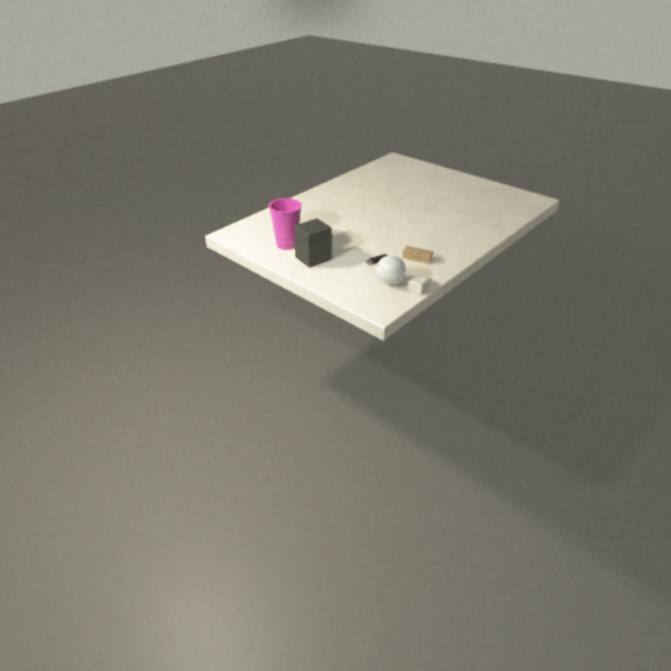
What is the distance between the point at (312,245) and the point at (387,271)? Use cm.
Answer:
16.7
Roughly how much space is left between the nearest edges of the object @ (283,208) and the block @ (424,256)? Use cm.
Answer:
22.6
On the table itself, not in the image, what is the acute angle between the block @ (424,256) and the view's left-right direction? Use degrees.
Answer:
24
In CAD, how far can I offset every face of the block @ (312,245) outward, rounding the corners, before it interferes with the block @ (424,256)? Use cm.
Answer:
14.8
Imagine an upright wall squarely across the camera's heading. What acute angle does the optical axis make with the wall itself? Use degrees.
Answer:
52
